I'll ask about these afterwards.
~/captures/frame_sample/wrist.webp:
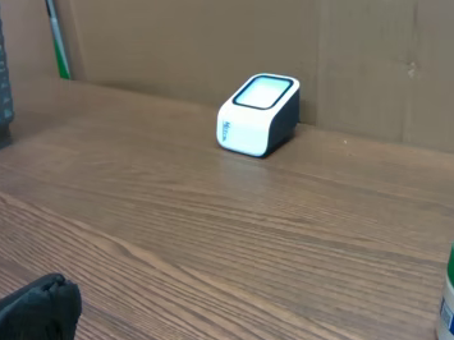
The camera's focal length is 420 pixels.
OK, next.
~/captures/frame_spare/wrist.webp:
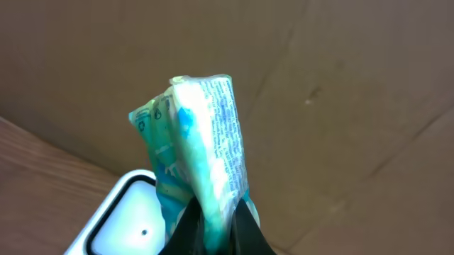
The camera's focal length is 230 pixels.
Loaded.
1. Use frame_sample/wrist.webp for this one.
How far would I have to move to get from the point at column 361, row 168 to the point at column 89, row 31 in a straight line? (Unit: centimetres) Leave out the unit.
73.7
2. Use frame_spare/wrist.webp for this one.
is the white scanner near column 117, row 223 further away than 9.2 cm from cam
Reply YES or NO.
YES
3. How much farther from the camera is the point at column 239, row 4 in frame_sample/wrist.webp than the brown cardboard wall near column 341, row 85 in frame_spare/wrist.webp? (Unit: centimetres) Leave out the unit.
49.3
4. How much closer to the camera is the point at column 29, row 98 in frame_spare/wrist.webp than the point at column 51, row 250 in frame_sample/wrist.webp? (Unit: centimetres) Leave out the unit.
12.8
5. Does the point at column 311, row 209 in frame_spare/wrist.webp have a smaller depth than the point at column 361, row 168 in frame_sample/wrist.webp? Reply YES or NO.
YES
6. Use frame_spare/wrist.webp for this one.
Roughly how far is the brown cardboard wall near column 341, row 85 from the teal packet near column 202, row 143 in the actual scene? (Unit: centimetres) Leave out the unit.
16.9
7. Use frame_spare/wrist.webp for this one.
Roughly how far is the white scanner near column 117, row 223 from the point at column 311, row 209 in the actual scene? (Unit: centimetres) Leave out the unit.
22.5
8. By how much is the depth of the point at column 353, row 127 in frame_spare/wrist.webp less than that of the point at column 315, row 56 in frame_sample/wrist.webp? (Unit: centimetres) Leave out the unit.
42.3
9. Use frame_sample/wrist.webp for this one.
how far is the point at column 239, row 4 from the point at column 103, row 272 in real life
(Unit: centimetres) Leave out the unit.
49.0
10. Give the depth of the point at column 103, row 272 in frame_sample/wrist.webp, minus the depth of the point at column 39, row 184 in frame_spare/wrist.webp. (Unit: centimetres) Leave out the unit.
12.1
